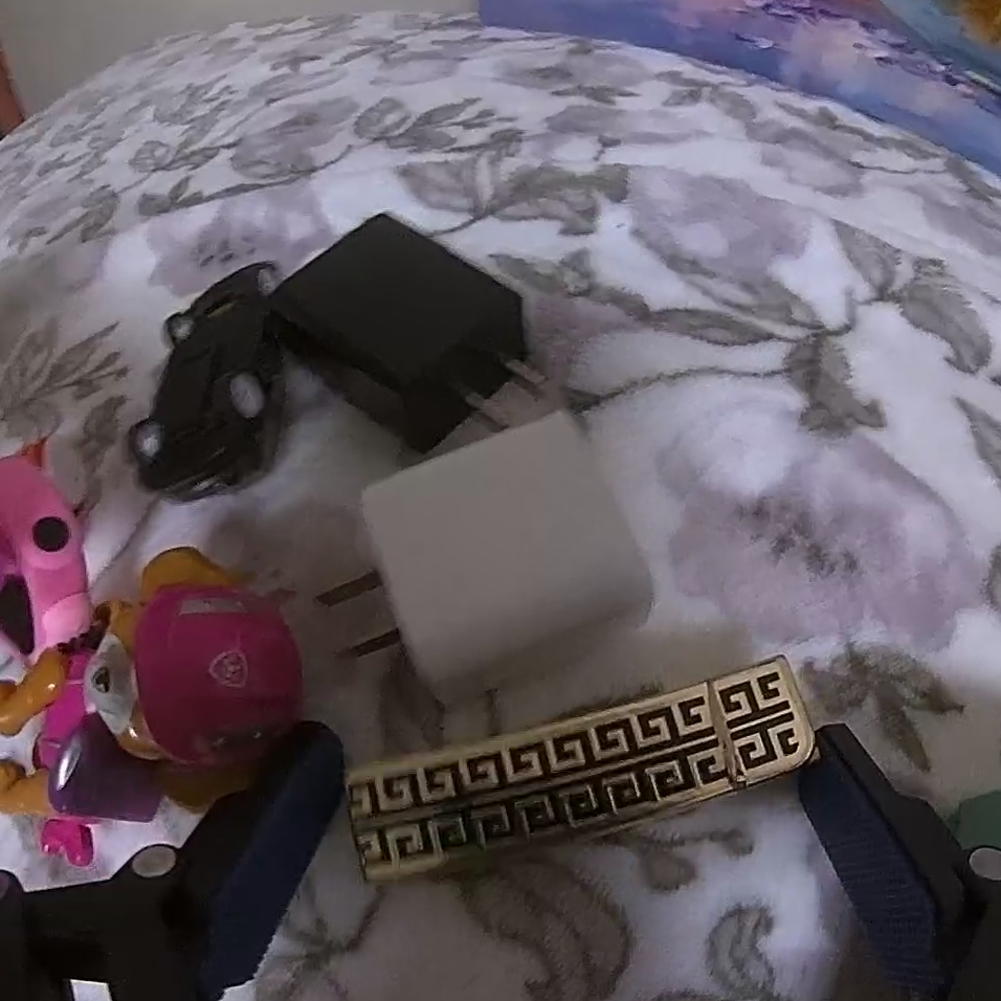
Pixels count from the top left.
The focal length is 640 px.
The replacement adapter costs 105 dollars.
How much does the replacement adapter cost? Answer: 105 dollars
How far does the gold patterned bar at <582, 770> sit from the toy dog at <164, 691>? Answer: 0.068 m
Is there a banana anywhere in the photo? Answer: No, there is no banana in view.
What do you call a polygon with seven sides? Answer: A polygon with seven sides is called a heptagon.
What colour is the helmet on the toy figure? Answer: Bright pink
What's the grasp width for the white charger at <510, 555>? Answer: 0.042 m
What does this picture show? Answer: A gripper's jaws are around a gold bar with a Greek key pattern on a floral fabric, near two plug-in chargers, an upside-down toy car and a toy dog.
